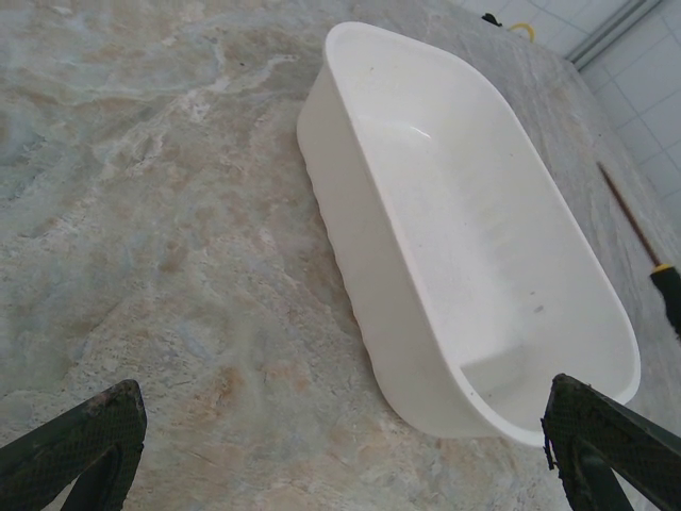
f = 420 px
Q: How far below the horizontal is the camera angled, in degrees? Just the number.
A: 48
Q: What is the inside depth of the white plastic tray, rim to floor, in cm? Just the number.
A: 6.3
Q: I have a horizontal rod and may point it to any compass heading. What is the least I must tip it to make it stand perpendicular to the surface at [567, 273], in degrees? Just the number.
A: 6
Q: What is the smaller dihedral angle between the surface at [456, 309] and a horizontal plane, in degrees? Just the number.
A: 1
